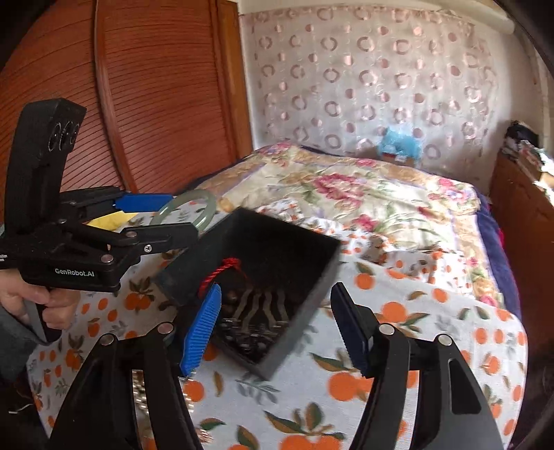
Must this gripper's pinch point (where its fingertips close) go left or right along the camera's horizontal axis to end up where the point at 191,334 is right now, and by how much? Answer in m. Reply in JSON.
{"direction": "left", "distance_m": 0.033}

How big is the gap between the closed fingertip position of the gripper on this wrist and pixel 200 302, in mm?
52

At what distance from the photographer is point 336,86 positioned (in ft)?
4.901

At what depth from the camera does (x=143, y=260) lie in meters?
0.274

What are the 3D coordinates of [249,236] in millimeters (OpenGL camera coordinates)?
(-30, -4, -246)

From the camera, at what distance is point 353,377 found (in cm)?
13.9

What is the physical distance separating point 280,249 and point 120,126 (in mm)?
882

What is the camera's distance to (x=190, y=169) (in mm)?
1047

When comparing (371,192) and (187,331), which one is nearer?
(187,331)

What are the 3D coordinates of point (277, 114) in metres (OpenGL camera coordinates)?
(0.023, 1.217, -1.936)

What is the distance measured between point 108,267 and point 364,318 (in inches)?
4.72

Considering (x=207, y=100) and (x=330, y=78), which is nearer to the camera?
(x=207, y=100)

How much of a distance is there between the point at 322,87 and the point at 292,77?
31.2 cm

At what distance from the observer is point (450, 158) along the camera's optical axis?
1.285 metres

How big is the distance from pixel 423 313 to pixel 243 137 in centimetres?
226.6

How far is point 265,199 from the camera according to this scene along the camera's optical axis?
911mm

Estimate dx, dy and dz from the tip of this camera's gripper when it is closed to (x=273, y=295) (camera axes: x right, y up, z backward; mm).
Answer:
(-3, -26, -80)

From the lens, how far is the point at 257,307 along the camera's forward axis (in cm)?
19.8

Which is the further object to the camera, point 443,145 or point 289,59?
point 289,59

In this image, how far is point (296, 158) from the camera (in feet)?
4.122

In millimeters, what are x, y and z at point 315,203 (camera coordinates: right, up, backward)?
(163, 122, -859)

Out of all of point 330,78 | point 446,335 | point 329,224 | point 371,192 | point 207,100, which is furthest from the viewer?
point 330,78

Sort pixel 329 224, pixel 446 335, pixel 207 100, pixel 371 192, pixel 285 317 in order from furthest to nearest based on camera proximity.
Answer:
pixel 207 100, pixel 371 192, pixel 329 224, pixel 285 317, pixel 446 335

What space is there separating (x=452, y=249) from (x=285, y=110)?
190.5 centimetres

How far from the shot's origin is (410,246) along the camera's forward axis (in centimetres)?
61.0

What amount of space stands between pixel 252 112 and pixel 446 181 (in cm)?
195.2

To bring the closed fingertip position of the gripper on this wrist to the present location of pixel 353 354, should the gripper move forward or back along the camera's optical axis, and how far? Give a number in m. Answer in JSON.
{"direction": "back", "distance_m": 0.058}
